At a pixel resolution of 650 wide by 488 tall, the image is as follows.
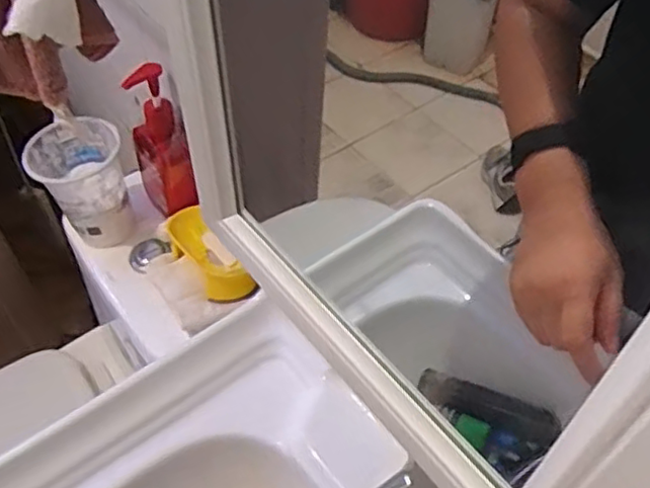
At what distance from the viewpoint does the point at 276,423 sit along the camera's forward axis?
74.3 centimetres

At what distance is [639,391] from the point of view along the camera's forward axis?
0.213m

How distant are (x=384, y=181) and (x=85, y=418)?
60.54 inches

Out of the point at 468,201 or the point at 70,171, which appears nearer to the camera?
the point at 70,171

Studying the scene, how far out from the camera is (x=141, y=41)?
858 mm

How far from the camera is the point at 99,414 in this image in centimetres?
72.4

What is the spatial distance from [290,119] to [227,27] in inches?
11.24

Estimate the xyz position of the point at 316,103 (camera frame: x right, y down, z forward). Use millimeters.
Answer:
(-20, -325, 1520)

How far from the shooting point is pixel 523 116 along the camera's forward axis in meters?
0.593

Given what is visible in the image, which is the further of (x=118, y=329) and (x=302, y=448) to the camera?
(x=118, y=329)

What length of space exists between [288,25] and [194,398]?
0.874 meters

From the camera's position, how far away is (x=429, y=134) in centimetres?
214.7

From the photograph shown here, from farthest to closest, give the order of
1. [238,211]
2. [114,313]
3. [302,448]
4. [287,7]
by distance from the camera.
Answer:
[287,7], [114,313], [302,448], [238,211]

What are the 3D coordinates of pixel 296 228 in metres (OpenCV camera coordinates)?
(-0.061, -0.033, 1.378)

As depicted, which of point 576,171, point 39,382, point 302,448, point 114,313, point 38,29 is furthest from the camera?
point 39,382

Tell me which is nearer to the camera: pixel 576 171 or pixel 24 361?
pixel 576 171

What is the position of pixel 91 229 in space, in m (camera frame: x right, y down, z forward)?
(-0.317, -0.020, 0.889)

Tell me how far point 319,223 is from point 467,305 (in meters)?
0.578

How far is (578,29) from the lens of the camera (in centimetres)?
63.6

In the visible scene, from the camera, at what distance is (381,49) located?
270.0cm

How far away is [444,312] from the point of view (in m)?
0.851

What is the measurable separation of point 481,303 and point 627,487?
606mm

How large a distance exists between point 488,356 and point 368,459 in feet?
0.702
